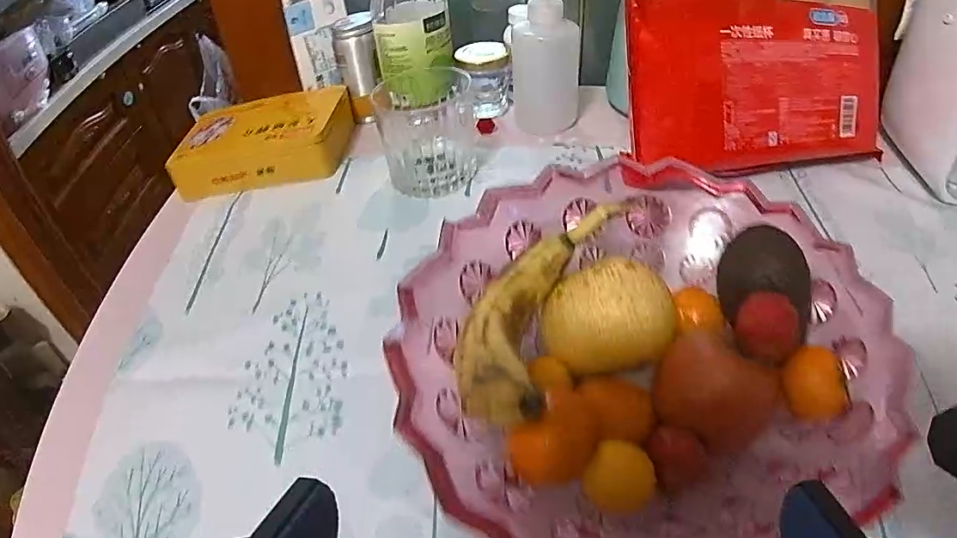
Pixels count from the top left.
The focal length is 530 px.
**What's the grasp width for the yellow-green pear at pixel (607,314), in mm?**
About 72 millimeters

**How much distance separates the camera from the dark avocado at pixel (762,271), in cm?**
About 27.1 centimeters

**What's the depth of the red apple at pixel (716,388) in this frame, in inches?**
About 9.8 inches

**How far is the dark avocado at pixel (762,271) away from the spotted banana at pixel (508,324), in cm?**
About 13.9 centimeters

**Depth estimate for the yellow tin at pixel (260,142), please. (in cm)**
About 40.5 centimeters

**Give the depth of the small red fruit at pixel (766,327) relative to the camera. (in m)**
About 0.248 meters

